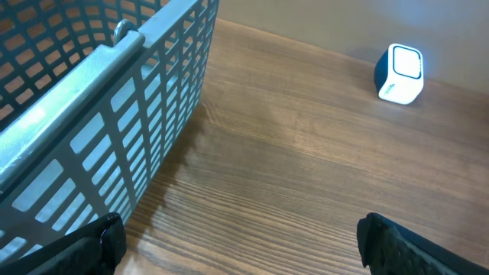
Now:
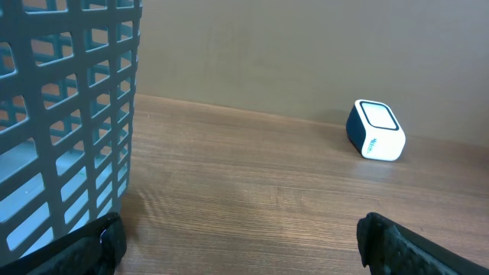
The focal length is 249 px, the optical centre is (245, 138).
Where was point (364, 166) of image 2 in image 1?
[376, 106]
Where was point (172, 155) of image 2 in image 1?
[224, 76]
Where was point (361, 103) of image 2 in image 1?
[395, 47]
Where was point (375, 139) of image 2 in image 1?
[394, 84]
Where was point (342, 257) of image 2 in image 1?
[329, 165]
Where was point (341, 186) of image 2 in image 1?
[348, 119]
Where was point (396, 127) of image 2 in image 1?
[418, 76]
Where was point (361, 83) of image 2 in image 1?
[403, 26]
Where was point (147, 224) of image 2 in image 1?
[208, 124]
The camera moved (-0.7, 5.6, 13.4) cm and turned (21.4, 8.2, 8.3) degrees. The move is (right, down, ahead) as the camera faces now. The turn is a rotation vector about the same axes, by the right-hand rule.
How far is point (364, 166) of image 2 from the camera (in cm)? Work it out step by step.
Match in image 1: (376, 106)
Lens distortion: small
Corrected for the turn = (376, 106) rotated by (-21.4, -8.2, -8.3) degrees = (335, 184)
Parallax in x = 335 − 364 = -29 px
Pixels from centre = 335 − 245 = 90 px
Depth = (focal length × move right − pixels from centre × move ahead) / parallax = (249 × (-0.7) − 90 × 13.4) / (-29) = (-174.3 − 1206) / (-29) = -1380.3 / (-29) = 47.6 cm
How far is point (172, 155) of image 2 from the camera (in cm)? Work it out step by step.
Match in image 1: (224, 76)
Lens distortion: small
Corrected for the turn = (224, 76) rotated by (-21.4, -8.2, -8.3) degrees = (186, 176)
Parallax in y = 176 − 155 = 21 px
Pixels from centre = 176 − 138 = 38 px
Depth = (focal length × move down − pixels from centre × move ahead) / parallax = (249 × 5.6 − 38 × 13.4) / 21 = (1394.4 − 509.2) / 21 = 885.2 / 21 = 42.2 cm
